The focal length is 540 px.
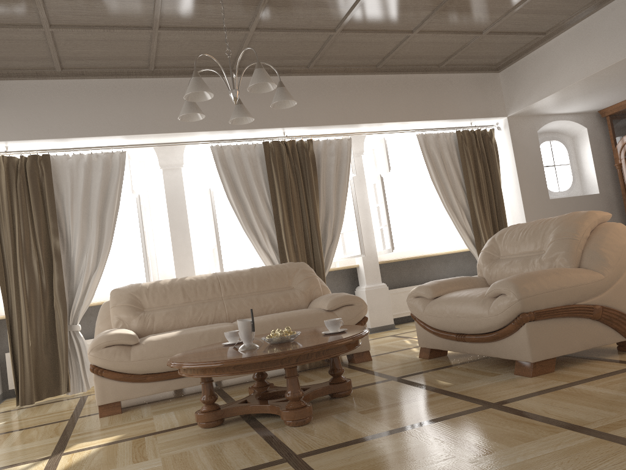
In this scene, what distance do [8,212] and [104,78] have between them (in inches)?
58.8

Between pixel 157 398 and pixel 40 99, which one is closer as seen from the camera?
pixel 157 398

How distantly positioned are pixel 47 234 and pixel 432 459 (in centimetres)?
419

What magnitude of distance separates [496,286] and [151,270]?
13.1 feet

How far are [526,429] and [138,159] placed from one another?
16.5ft

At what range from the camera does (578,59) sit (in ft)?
18.1

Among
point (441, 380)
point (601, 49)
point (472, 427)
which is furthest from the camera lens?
point (601, 49)

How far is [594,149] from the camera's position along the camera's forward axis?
696cm

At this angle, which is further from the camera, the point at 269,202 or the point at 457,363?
the point at 269,202

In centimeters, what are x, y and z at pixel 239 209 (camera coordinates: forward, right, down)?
(553, -75, -26)

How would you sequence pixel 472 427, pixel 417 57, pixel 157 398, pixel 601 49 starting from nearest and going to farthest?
pixel 472 427 < pixel 157 398 < pixel 601 49 < pixel 417 57

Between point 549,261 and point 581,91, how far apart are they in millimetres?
3331

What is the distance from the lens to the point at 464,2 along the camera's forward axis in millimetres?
4736

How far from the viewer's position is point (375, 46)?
5391mm

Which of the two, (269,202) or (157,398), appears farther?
(269,202)

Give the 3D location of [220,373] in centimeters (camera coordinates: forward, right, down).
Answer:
(267, -45, 68)

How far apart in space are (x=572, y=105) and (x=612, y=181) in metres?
1.25

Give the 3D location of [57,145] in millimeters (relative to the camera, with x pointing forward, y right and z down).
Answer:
(5107, -2405, -838)

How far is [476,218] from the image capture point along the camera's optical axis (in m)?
6.37

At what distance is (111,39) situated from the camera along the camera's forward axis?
446cm

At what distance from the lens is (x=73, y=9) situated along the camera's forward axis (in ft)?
12.9

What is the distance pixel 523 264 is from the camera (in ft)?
12.1

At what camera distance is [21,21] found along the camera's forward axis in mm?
4001
